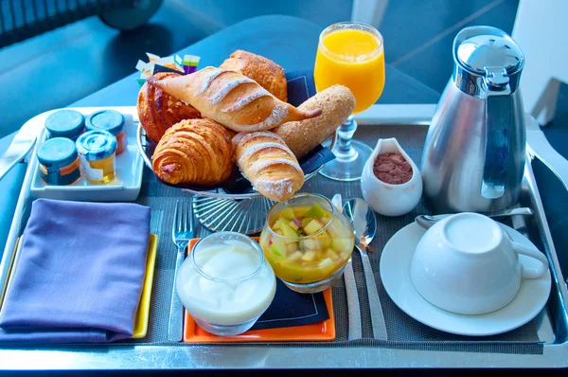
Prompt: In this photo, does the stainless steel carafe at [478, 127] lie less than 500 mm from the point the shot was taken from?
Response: no

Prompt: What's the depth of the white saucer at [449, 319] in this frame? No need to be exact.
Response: 909 mm

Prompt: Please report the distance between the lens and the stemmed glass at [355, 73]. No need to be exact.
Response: 1052 mm

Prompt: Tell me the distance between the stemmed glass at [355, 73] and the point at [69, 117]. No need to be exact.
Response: 321 mm

